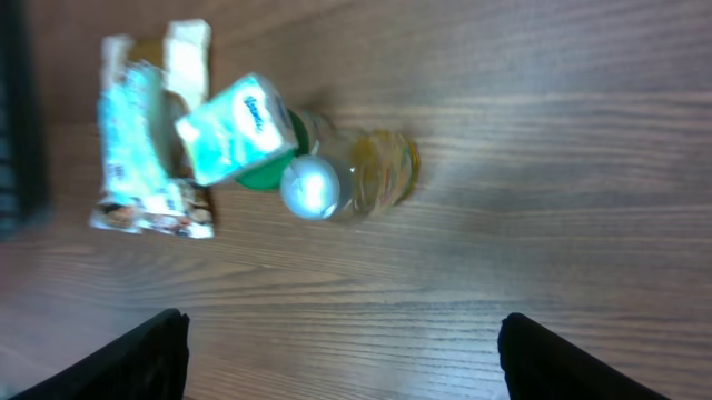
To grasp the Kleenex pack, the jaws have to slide left.
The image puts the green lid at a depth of 26.8 cm.
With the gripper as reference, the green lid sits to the left.
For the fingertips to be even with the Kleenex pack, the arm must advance 16.4 cm.
